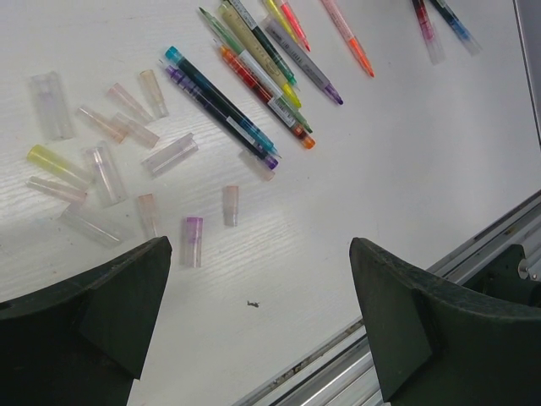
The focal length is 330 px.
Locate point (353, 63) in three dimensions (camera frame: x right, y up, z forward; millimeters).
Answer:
(82, 147, 334)

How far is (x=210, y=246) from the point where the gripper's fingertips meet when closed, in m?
0.13

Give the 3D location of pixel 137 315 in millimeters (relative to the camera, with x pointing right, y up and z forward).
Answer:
(-47, -37, 115)

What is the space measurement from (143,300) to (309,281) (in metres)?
0.21

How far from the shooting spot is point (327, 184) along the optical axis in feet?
1.05

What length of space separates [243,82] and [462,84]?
0.31 m

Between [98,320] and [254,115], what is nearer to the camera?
[98,320]

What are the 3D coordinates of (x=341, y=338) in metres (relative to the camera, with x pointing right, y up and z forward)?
(0.069, -0.132, 0.332)

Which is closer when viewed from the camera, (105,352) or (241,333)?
(105,352)

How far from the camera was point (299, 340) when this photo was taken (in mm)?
307

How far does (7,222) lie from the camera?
0.670ft

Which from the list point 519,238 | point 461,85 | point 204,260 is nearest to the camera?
point 204,260

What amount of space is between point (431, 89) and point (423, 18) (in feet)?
0.26

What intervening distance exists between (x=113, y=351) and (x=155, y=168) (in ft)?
0.55

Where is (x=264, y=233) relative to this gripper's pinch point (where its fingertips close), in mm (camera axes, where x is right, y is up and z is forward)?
(-2, -7, 139)

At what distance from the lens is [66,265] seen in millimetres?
219

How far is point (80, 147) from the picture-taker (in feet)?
0.73

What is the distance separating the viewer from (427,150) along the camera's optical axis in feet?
1.27

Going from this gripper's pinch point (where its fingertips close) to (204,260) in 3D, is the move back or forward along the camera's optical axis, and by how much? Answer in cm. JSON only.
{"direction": "forward", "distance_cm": 11.5}

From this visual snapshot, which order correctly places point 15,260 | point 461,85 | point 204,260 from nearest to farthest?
point 15,260, point 204,260, point 461,85

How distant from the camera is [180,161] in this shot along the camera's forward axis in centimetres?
25.4

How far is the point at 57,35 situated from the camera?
0.708 feet

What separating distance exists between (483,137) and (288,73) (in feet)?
1.02

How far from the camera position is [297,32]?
0.30m

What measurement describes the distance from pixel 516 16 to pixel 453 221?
1.076 ft

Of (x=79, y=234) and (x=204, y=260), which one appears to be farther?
(x=204, y=260)

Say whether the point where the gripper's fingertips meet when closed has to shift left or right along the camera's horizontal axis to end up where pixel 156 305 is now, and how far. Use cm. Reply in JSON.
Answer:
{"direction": "left", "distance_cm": 4.2}
